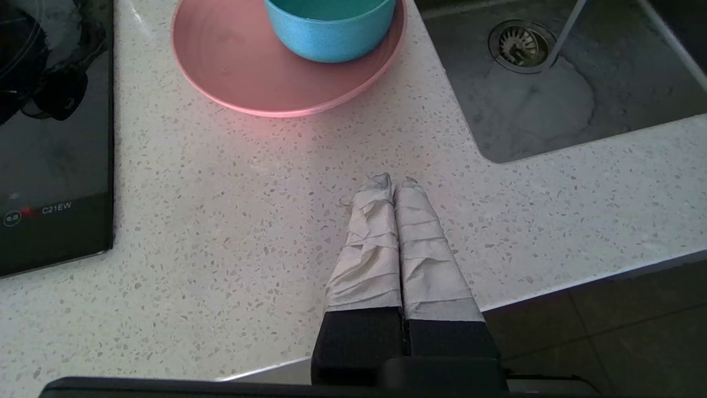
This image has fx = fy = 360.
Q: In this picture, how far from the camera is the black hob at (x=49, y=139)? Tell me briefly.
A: The distance from the camera to the black hob at (x=49, y=139) is 29.6 cm.
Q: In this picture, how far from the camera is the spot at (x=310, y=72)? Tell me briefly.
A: The distance from the camera to the spot at (x=310, y=72) is 31.4 cm.
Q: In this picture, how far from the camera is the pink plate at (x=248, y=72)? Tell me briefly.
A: The distance from the camera to the pink plate at (x=248, y=72) is 31.1 cm.
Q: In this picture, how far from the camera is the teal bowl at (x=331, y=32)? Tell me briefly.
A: The distance from the camera to the teal bowl at (x=331, y=32) is 26.8 cm.
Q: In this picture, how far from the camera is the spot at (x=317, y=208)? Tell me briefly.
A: The distance from the camera to the spot at (x=317, y=208) is 27.6 cm.
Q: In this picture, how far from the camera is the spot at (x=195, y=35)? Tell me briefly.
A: The distance from the camera to the spot at (x=195, y=35) is 31.0 cm.
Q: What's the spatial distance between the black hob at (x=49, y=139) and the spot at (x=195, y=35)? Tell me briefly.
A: Going straight from the black hob at (x=49, y=139) to the spot at (x=195, y=35) covers 15.1 cm.
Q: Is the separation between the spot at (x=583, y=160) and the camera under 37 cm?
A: Yes
